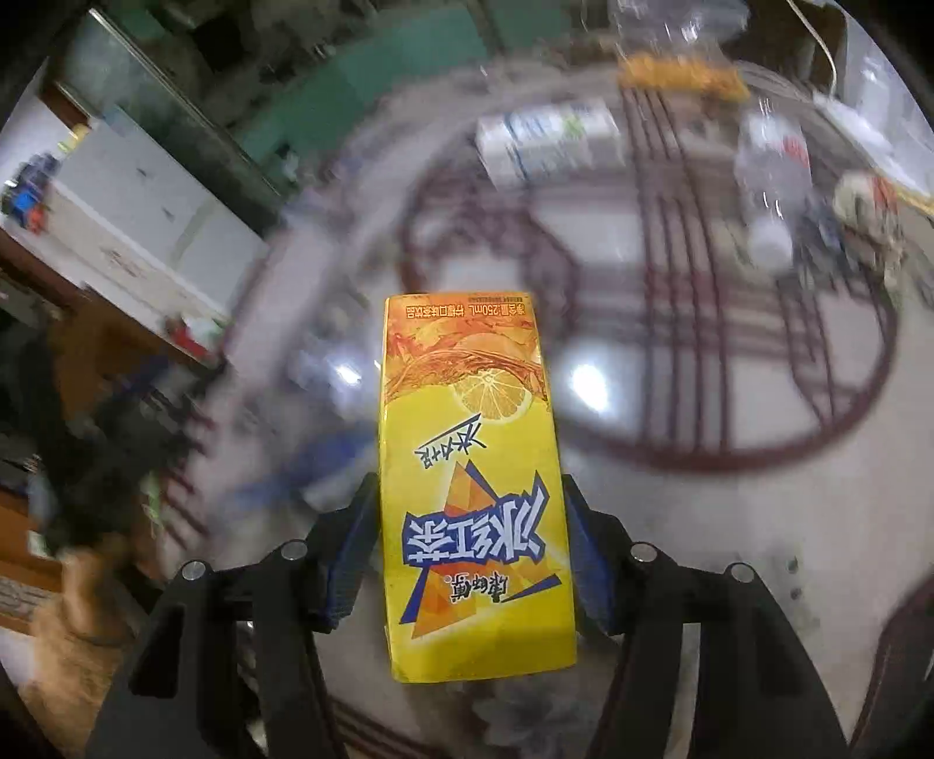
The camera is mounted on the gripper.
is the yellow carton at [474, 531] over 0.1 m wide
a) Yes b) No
b)
